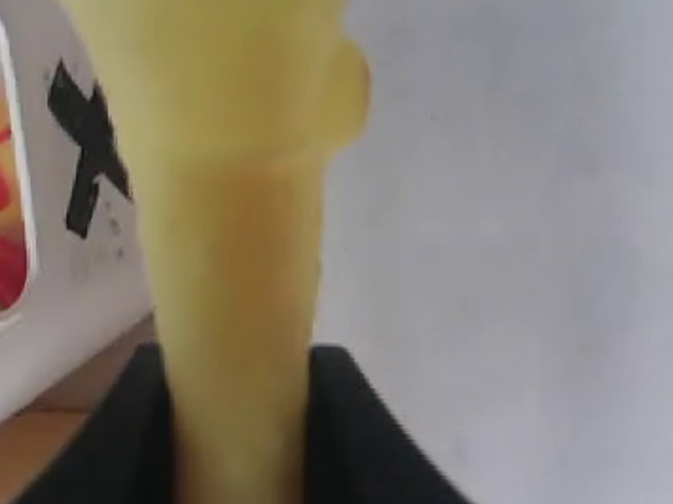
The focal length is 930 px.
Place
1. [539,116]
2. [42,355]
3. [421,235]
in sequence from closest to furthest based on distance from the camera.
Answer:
[42,355], [539,116], [421,235]

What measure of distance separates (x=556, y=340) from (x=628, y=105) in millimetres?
72

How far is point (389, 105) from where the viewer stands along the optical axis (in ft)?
0.95

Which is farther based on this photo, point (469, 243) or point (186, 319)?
point (469, 243)

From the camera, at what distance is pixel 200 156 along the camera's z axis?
0.305ft

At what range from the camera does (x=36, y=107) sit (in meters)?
0.24

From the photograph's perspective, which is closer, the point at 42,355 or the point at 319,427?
the point at 319,427

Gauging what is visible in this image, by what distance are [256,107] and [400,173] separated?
0.20m

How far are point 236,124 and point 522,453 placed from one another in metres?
0.23

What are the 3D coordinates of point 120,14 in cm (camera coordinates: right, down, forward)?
(-2.1, -2.3, 8.9)

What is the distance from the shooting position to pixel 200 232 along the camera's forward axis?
9.6 centimetres

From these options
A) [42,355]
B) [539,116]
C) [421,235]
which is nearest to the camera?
[42,355]

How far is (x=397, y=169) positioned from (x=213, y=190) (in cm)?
20.3

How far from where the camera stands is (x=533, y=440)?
0.985 feet

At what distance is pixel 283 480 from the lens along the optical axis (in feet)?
0.34

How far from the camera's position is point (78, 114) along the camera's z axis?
257mm

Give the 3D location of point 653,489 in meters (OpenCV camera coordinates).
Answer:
(0.090, 0.068, 0.291)

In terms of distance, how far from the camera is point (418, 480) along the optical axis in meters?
0.09

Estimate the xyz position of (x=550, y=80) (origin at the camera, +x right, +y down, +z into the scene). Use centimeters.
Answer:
(6.1, -4.9, 27.2)

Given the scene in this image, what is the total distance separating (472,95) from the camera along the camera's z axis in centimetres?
28.1

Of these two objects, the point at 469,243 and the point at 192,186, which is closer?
the point at 192,186

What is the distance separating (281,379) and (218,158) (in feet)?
0.08

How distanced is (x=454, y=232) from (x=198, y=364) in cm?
20.0
